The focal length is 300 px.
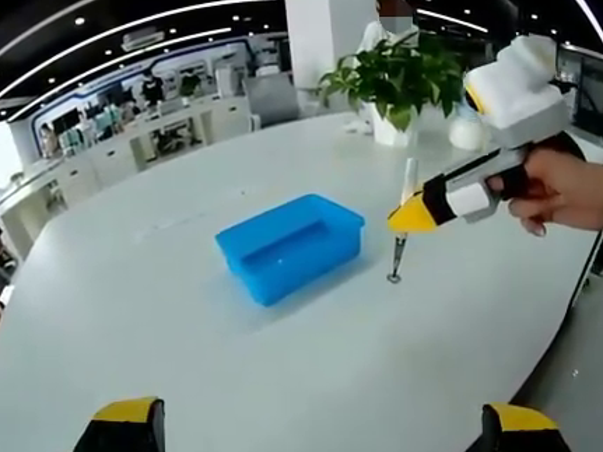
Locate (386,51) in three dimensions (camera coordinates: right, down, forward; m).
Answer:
(0.208, -0.463, 0.653)

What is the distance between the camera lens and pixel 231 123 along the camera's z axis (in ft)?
8.334

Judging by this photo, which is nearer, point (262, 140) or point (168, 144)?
point (262, 140)

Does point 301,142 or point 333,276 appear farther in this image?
point 301,142

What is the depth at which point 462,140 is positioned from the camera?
0.732m

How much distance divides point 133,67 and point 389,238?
19.588 ft

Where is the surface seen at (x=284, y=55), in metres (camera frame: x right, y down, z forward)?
(-0.413, -3.603, 5.490)

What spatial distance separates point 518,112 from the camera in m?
0.151

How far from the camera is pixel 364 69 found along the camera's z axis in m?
0.679

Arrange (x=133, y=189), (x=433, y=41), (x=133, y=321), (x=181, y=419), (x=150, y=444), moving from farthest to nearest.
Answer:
(x=133, y=189)
(x=433, y=41)
(x=133, y=321)
(x=181, y=419)
(x=150, y=444)

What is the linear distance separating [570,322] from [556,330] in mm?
33

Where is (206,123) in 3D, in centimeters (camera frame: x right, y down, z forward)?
(-95.0, -102.8, 272.6)

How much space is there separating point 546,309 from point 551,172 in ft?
0.690

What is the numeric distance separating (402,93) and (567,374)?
2.212ft

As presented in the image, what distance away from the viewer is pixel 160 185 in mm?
802

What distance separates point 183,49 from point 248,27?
1.313 m

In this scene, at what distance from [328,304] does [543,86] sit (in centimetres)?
30.7

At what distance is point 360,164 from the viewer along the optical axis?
692mm

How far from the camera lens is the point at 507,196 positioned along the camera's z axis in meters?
0.188

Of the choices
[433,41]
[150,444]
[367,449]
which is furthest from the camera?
[433,41]

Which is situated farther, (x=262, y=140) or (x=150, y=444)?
(x=262, y=140)

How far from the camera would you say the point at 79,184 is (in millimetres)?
2032

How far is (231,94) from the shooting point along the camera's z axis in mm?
2918
